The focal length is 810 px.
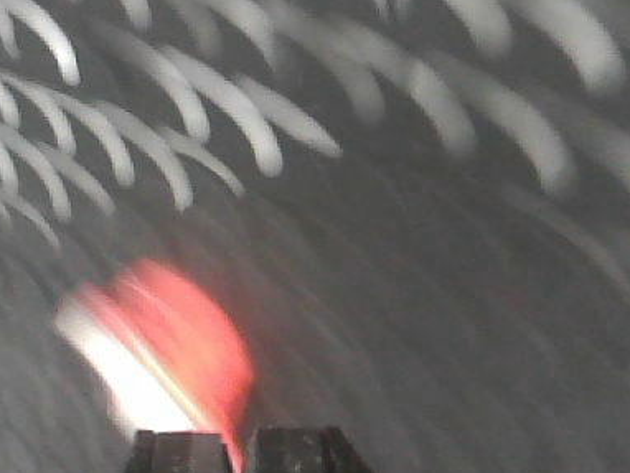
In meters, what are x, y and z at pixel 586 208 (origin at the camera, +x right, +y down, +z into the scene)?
(0.043, -0.004, 0.138)

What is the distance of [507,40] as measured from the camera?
13.5cm

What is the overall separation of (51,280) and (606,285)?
0.434 ft

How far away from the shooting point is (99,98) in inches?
6.94

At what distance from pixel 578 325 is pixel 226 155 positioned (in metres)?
0.073

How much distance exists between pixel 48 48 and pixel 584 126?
0.111m

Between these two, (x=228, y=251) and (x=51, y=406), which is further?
(x=51, y=406)

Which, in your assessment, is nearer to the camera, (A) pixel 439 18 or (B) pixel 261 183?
(A) pixel 439 18

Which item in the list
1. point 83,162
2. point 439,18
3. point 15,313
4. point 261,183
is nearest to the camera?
point 439,18

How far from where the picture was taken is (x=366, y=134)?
0.150 m

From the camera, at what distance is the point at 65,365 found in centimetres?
21.6

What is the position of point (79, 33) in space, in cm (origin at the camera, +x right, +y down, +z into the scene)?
(-5.0, -4.3, 17.2)

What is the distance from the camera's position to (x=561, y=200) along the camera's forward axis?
0.139m

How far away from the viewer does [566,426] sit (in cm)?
15.4

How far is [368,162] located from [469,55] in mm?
26

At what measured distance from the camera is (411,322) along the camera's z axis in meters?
0.160

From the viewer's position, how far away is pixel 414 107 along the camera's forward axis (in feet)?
0.475

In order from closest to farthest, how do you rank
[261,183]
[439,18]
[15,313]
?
[439,18], [261,183], [15,313]

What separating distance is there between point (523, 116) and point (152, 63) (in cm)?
7.4

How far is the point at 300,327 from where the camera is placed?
6.86 inches

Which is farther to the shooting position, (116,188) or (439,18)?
(116,188)

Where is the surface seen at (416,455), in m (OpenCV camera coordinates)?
(0.021, 0.046, 0.171)

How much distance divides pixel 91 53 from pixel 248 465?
0.348 feet
